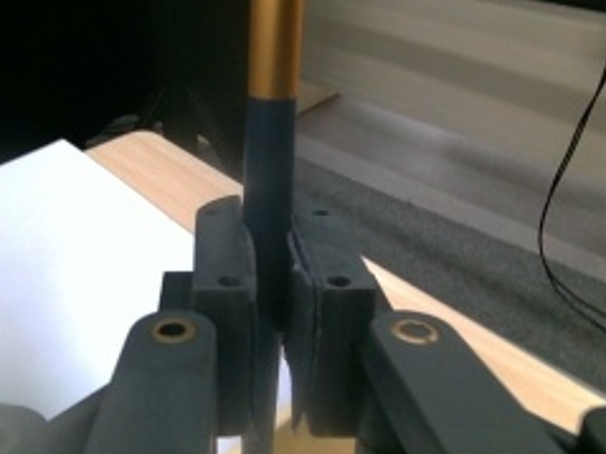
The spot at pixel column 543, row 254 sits 147.5 centimetres from the camera.
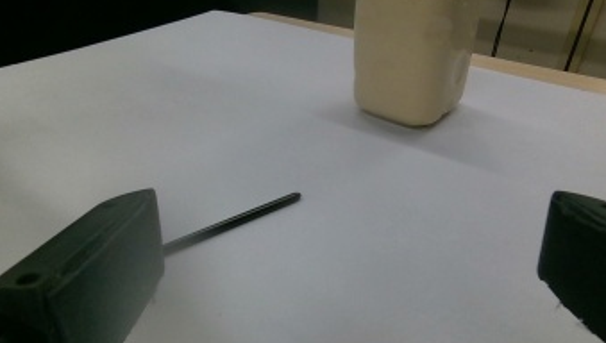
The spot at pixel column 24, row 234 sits 24.7 centimetres from the camera.
